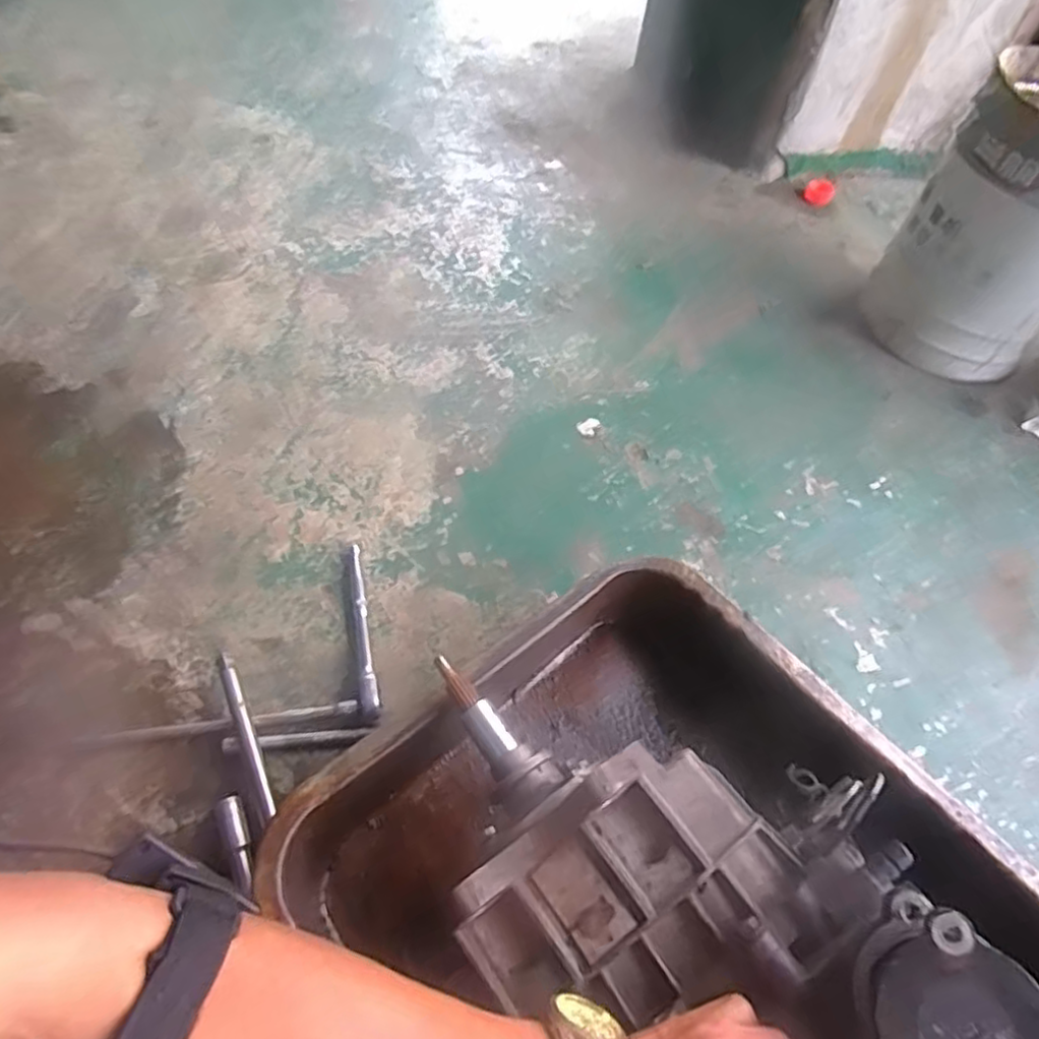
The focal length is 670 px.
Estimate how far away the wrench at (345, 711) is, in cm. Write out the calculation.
Opposite edges: (79, 748), (357, 545)
True span across the line of sight ≈ 33.6 cm
Apparent span = sqrt((357 - 79)^2 + (748 - 545)^2) = 344 px
Depth = focal length * true span / apparent span = 670 * 33.6 / 344 = 65.4 cm
